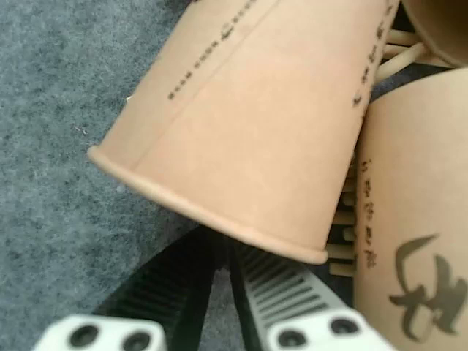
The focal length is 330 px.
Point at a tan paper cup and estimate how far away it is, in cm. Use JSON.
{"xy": [236, 131], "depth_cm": 7.1}
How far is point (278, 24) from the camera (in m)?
0.073
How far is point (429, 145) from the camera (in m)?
0.079
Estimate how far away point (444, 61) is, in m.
0.125
